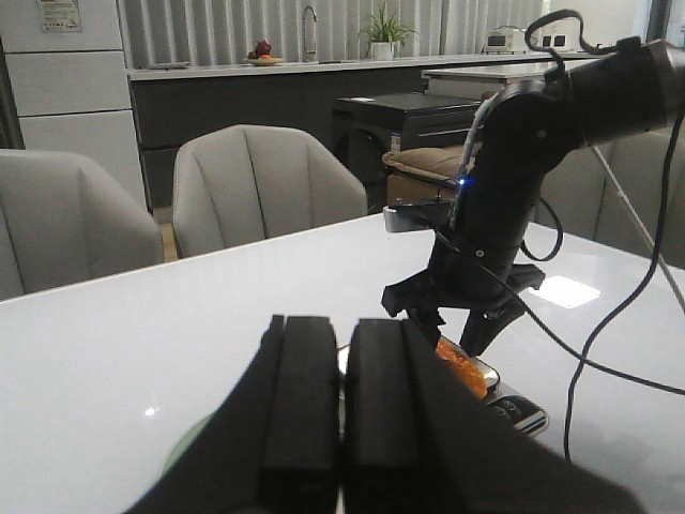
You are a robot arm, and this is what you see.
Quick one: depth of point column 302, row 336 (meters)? It's roughly 0.103 m from the lens.
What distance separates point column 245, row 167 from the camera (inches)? I'd estimate 50.3 in.
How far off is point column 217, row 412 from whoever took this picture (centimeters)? Depth: 8.2 cm.
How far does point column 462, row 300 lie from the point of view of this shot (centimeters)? Roughly 43.0 cm.
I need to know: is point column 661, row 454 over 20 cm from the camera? Yes.
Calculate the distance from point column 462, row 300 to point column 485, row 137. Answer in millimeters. Around 134 mm.
